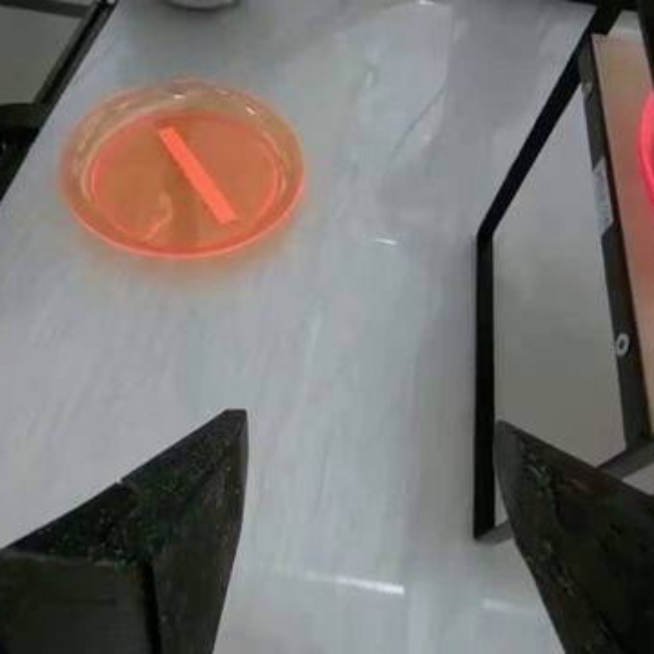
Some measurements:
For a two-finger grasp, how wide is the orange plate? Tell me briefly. Maybe 15.4 centimetres.
